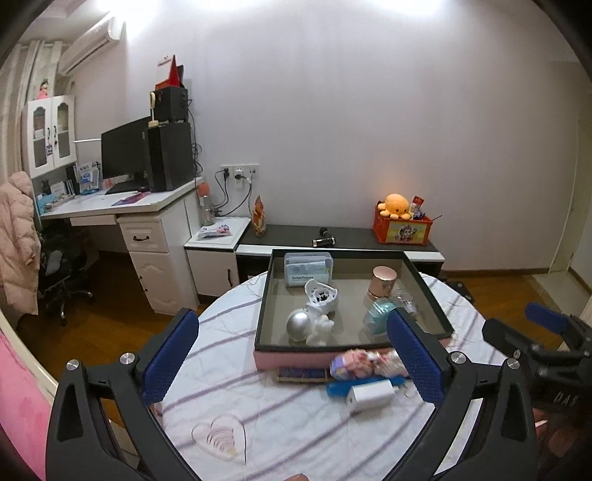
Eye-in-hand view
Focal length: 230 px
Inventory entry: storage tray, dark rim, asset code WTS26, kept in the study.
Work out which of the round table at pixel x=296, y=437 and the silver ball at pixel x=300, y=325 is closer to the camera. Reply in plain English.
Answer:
In the comparison between the round table at pixel x=296, y=437 and the silver ball at pixel x=300, y=325, the closer to the camera is the round table.
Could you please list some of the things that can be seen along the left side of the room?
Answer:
Desk, monitor, speakers, office chair, pink jacket, air conditioner
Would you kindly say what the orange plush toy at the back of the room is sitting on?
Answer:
The orange plush toy is sitting on a red box.
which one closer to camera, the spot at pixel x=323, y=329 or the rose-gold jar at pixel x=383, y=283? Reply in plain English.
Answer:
Between the spot at pixel x=323, y=329 and the rose-gold jar at pixel x=383, y=283, the one that comes first in depth is the spot at pixel x=323, y=329.
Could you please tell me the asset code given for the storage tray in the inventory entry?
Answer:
The asset code for the storage tray is WTS26.
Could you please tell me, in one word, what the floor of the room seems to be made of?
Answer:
Wood
